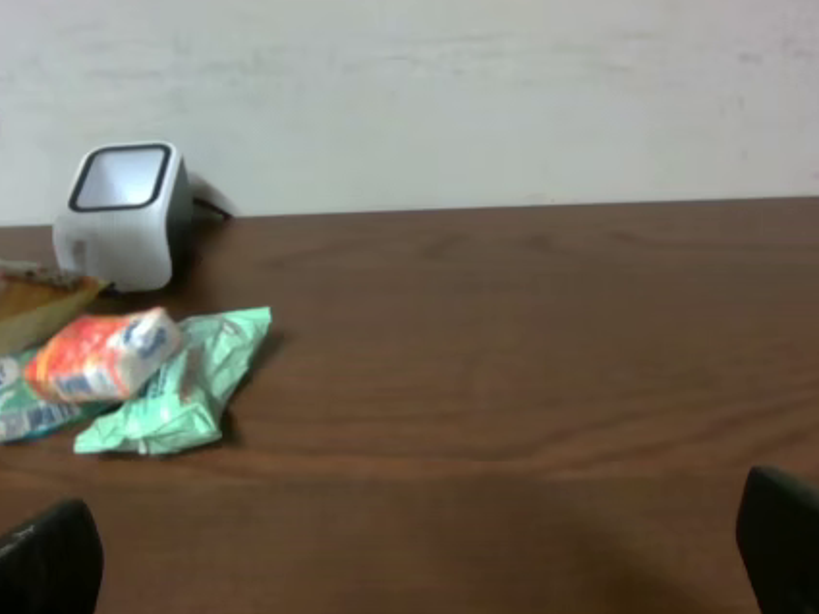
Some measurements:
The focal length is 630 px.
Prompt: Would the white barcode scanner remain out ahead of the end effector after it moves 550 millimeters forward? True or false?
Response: false

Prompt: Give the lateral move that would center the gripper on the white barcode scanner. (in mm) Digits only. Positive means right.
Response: -213

